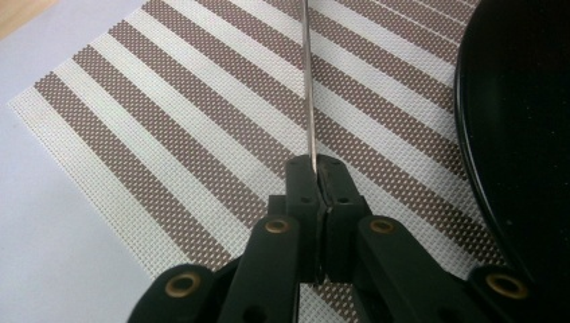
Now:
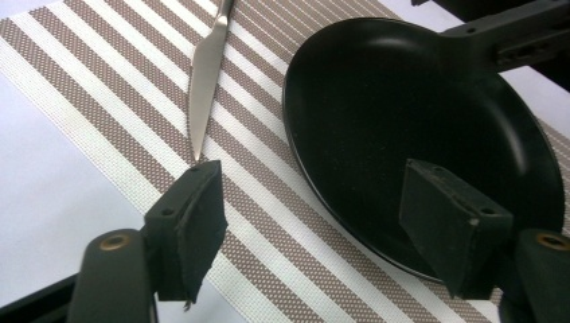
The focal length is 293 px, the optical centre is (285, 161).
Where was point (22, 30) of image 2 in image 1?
[66, 84]
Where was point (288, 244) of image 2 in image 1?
out of view
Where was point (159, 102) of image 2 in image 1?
[237, 162]
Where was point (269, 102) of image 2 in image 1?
[413, 131]
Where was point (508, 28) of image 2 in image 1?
moved
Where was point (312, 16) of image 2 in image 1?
out of view
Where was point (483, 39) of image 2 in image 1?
moved
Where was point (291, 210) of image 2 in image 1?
out of view
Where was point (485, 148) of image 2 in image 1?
out of view
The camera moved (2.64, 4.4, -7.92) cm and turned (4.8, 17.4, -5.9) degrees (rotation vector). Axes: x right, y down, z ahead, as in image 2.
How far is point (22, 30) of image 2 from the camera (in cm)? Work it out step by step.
Match in image 1: (66, 84)
Lens distortion: small
Corrected for the turn = (66, 84) rotated by (-4.8, -17.4, 5.9) degrees = (-98, 53)
Parallax in x = -98 - 22 = -120 px
Pixels from centre = -98 - 285 = -383 px
Depth = (focal length * move right - pixels from centre * move ahead) / parallax = (293 * 2.64 - (-383) * (-7.92)) / (-120) = (773.52 - 3033.36) / (-120) = -2259.84 / (-120) = 18.8 cm
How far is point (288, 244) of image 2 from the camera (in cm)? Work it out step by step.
Match in image 1: out of view, so can't triangulate
Estimated depth ≈ 16.8 cm
